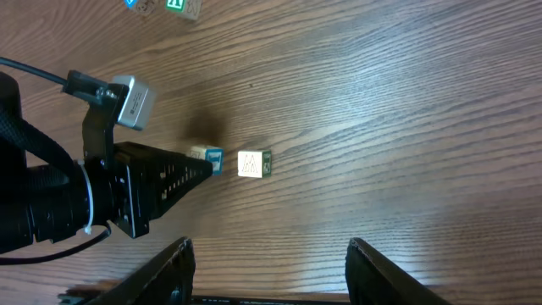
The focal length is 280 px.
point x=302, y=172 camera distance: 33cm
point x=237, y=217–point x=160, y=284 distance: 30cm
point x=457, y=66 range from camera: 26cm
